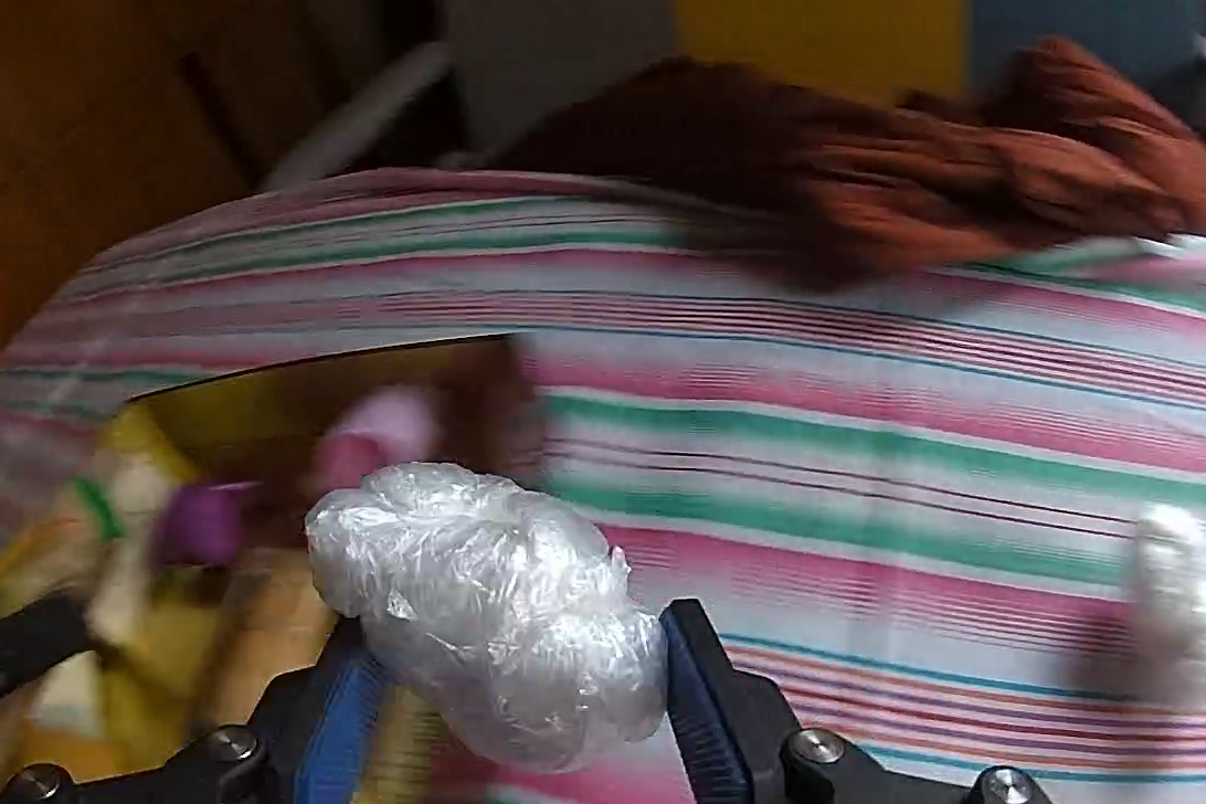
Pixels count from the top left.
(1) How wide is the plastic wad, so I know how far to open the claw?
Solution: Roughly 39 millimetres
(2) What's your best estimate of how long the plastic wad is?
Solution: Roughly 64 millimetres
(3) Camera distance of the plastic wad?
Solution: Roughly 99 millimetres
